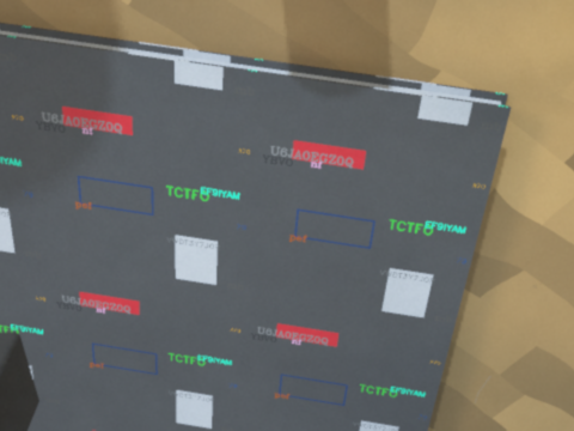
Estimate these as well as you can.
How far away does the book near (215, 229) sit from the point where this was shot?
About 0.219 m.

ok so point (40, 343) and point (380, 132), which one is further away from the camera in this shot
Point (40, 343).

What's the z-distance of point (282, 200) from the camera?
About 0.210 m.

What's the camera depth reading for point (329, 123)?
About 0.196 m.

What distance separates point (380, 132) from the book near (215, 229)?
About 0.059 m.

